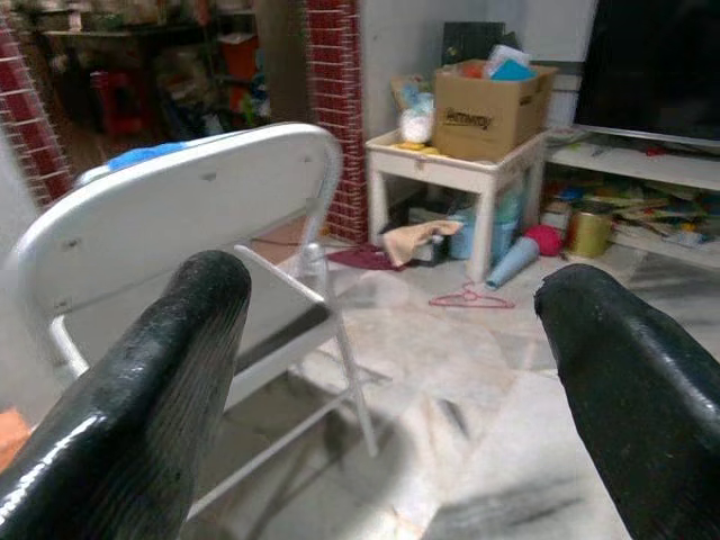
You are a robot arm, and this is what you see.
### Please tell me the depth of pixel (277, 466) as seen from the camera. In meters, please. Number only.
0.981

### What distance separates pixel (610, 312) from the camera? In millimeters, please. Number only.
78

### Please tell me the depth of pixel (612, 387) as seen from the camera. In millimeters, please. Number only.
76

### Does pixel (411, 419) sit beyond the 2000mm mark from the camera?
No

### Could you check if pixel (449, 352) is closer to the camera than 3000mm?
Yes

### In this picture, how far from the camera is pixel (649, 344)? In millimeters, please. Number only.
69

